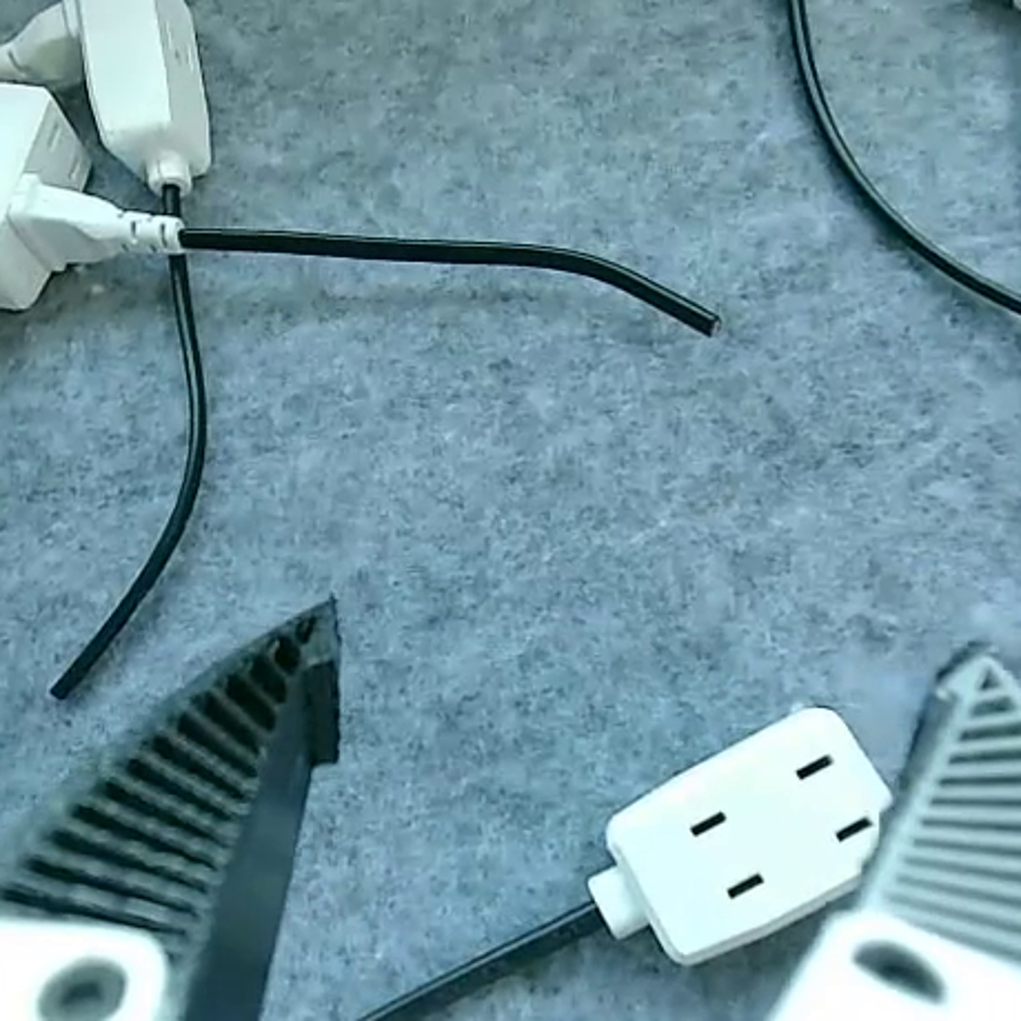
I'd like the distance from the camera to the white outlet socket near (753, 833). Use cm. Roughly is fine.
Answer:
18cm, roughly.
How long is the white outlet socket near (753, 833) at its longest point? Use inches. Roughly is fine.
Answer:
Approximately 2in.
